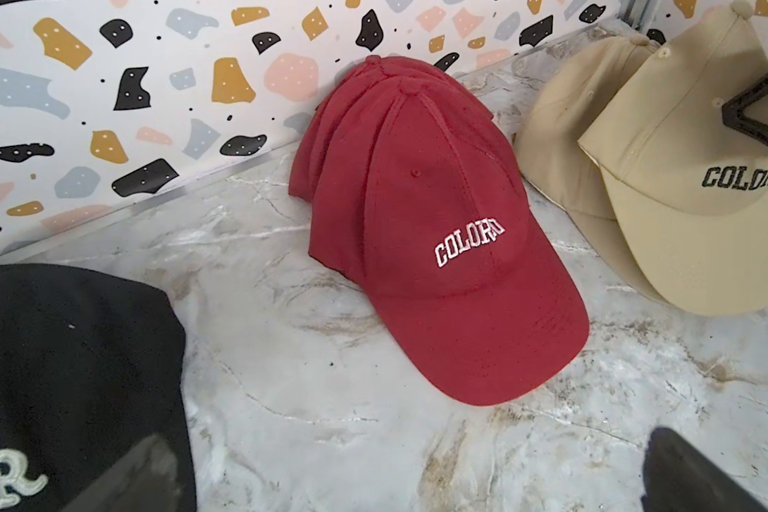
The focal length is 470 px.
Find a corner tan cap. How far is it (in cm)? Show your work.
Location: (716, 222)
Opposite edges: (657, 52), (740, 312)
Size in the image = √((740 − 657)² + (312 − 52)²) = 273 px
Actual size ≈ 21.0 cm
Depth = focal length × actual size ÷ size in the image = 470 × 21.0 ÷ 273 = 36.2 cm
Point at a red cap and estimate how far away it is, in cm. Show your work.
Location: (424, 226)
Opposite edges: (340, 120), (568, 362)
Size in the image = √((568 − 340)² + (362 − 120)²) = 332 px
Actual size ≈ 24.5 cm
Depth = focal length × actual size ÷ size in the image = 470 × 24.5 ÷ 332 = 34.7 cm
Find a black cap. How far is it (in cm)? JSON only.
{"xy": [11, 378], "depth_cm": 27.3}
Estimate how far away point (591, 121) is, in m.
0.434
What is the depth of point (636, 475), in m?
0.324
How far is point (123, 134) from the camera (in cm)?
42.4
